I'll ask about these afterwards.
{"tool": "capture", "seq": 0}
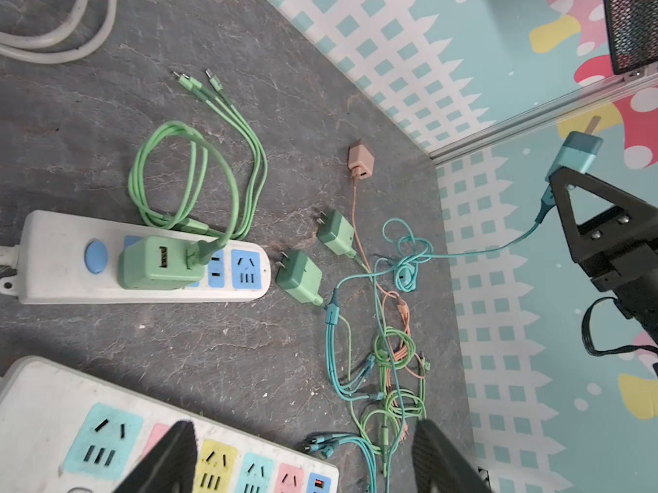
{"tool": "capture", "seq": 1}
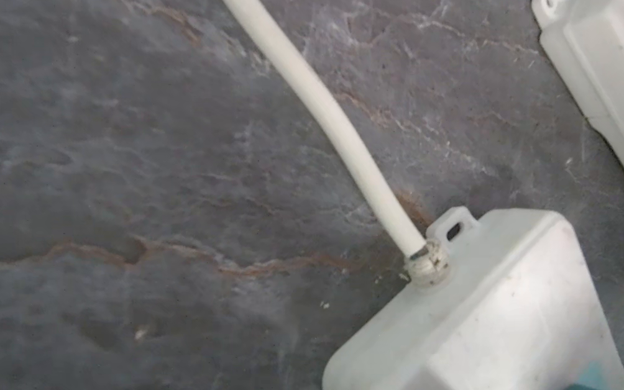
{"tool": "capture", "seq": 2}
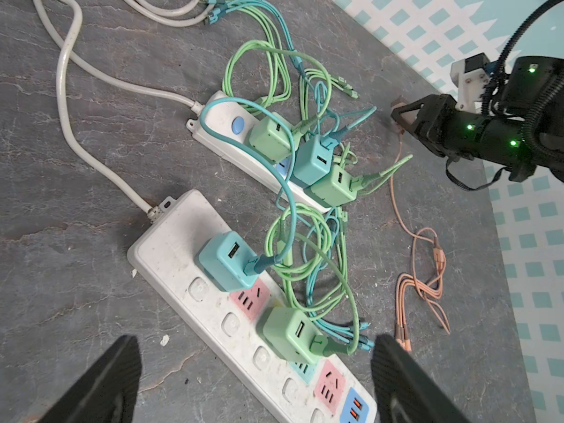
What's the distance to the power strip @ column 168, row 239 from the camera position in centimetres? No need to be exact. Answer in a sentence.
The z-distance from the camera to the power strip @ column 168, row 239 is 26cm.

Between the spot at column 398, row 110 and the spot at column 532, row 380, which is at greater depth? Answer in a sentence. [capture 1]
Of the spot at column 398, row 110 and the spot at column 532, row 380, the one with the larger depth is the spot at column 398, row 110.

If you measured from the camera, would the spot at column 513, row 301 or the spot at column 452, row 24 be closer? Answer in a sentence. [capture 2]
Depth-wise, of the spot at column 513, row 301 and the spot at column 452, row 24, the nearer is the spot at column 452, row 24.

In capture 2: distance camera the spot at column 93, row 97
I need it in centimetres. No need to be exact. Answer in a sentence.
From the look of it, the spot at column 93, row 97 is 27cm from the camera.

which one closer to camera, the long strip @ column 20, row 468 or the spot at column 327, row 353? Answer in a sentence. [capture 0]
Checking the long strip @ column 20, row 468 against the spot at column 327, row 353, the one with less depth is the long strip @ column 20, row 468.

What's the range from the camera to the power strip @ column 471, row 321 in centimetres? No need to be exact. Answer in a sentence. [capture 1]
Looking through the camera, the power strip @ column 471, row 321 is about 9cm away.

